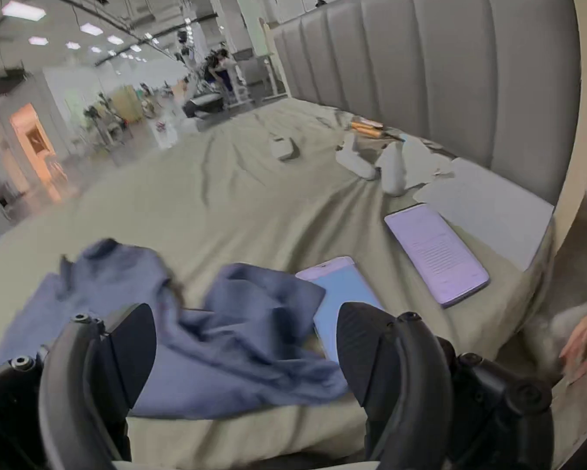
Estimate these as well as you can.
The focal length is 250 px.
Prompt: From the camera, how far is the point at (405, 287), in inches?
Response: about 11.0 inches

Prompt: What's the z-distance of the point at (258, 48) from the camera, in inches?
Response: about 118.4 inches

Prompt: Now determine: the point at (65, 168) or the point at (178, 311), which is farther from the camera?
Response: the point at (65, 168)

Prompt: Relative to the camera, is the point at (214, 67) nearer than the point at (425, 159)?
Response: no

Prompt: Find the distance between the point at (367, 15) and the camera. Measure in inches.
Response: about 15.8 inches

